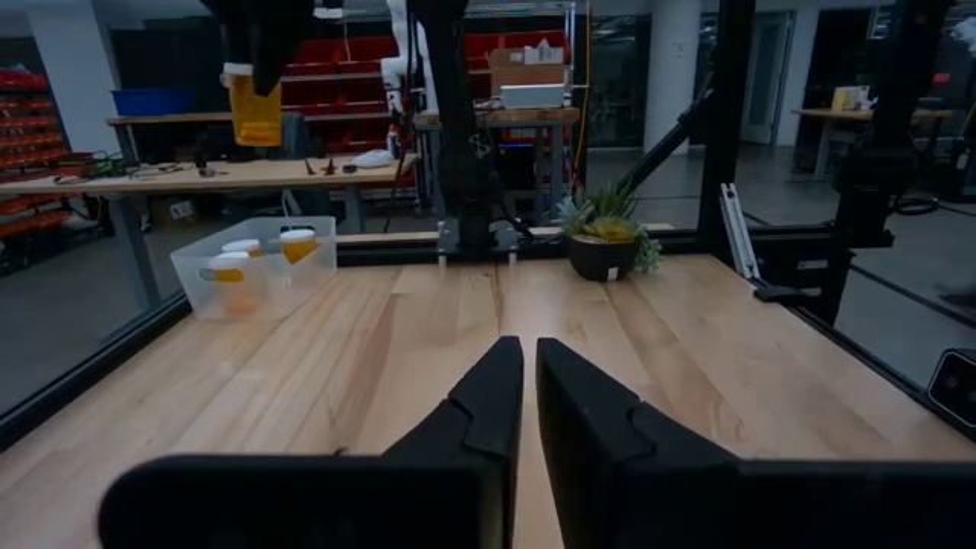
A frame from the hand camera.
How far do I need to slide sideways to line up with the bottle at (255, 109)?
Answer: It's 21.8 cm to the left.
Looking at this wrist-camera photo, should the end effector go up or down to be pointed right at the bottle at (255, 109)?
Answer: It has to go up to point at the bottle at (255, 109).
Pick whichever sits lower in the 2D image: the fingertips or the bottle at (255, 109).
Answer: The fingertips are lower in the 2D image.
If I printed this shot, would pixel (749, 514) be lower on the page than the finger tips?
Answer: Yes.
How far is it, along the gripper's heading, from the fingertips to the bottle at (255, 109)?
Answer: 35.4 cm along the approach axis.
